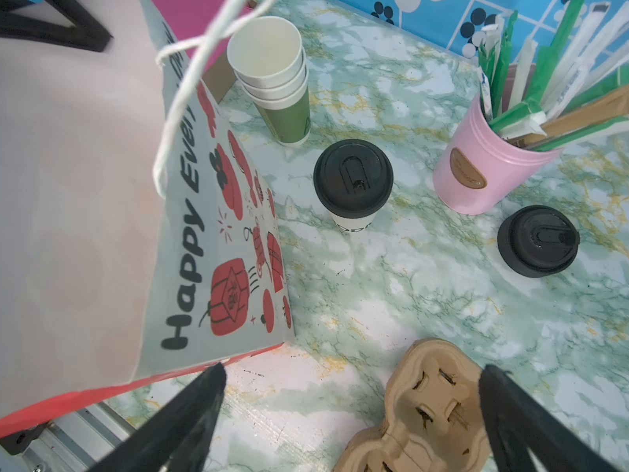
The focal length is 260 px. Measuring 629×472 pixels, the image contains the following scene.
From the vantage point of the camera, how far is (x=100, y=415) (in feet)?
1.164

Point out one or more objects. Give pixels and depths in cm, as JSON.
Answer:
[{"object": "lone black lid", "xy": [538, 241], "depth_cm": 31.6}, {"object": "pink tin", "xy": [478, 172], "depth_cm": 27.8}, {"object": "brown pulp cup holder", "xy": [421, 408], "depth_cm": 28.0}]

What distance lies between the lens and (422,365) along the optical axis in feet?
0.900

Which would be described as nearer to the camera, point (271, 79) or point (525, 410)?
point (525, 410)

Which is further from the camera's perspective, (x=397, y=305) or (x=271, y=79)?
(x=397, y=305)

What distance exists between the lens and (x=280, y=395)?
0.339 meters

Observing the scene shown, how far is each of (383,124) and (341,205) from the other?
9.17 inches

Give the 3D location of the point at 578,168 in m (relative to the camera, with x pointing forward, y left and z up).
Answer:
(0.379, -0.428, 0.103)

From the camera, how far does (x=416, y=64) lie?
0.463 metres

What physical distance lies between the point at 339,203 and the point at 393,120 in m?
0.247

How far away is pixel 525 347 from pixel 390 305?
18.2cm

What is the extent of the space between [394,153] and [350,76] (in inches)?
6.45

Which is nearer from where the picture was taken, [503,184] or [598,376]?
[503,184]

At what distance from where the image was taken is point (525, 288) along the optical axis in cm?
34.0

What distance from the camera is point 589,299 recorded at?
32.7cm

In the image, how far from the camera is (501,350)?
32.4cm

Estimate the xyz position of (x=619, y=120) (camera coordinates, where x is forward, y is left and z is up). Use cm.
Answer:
(16.7, -22.4, 7.9)

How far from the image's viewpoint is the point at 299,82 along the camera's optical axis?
0.326 meters
